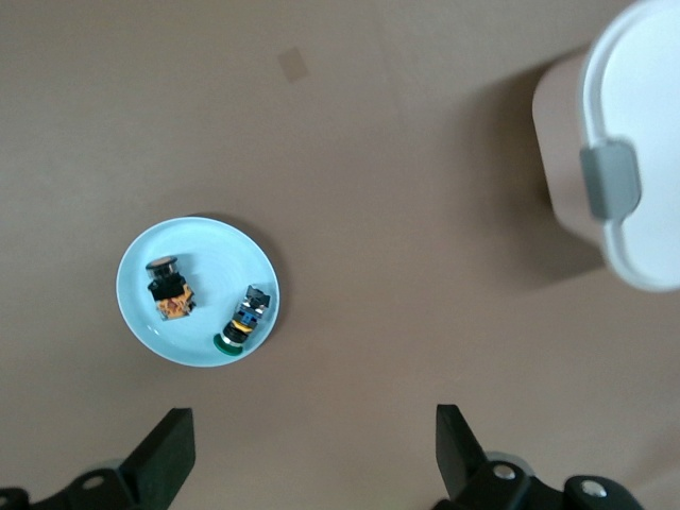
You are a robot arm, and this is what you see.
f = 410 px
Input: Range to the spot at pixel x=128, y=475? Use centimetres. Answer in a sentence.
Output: From the lens, the spot at pixel x=128, y=475 is about 11.2 centimetres away.
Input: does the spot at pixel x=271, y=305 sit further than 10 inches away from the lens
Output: Yes
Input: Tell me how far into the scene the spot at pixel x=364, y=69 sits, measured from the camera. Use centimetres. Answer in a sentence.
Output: From where the picture was taken, the spot at pixel x=364, y=69 is about 43.7 centimetres away.
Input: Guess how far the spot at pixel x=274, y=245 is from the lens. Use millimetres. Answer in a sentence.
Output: Seen from the camera, the spot at pixel x=274, y=245 lies at a depth of 483 millimetres.
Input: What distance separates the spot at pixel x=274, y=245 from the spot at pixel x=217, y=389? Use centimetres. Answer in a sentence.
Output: The distance separating the spot at pixel x=274, y=245 and the spot at pixel x=217, y=389 is roughly 20.6 centimetres.
